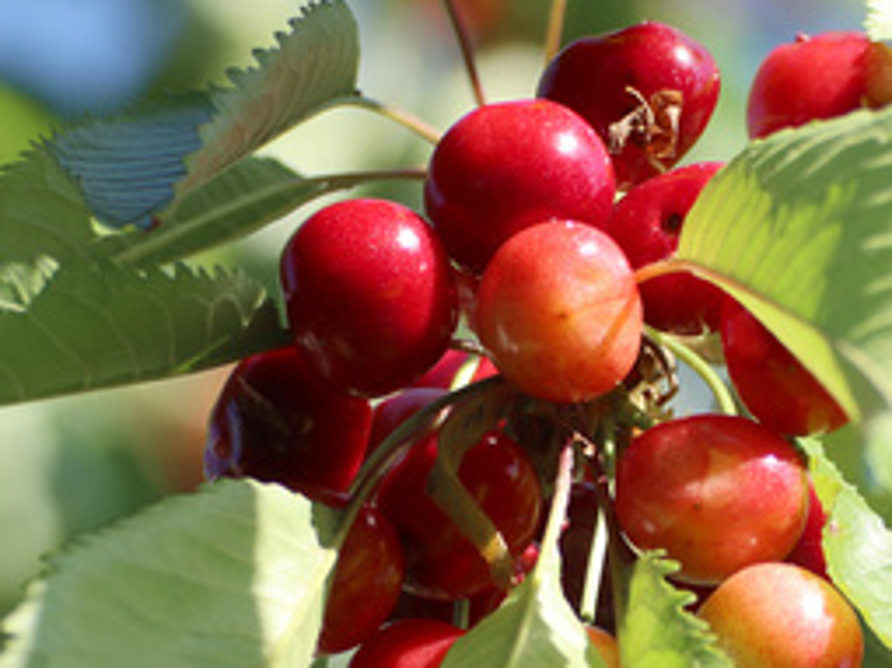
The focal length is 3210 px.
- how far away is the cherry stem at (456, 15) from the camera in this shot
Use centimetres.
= 38.0
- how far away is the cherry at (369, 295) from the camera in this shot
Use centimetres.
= 32.1
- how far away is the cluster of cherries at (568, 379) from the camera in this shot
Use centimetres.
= 30.9
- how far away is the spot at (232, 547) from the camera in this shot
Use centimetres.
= 30.4
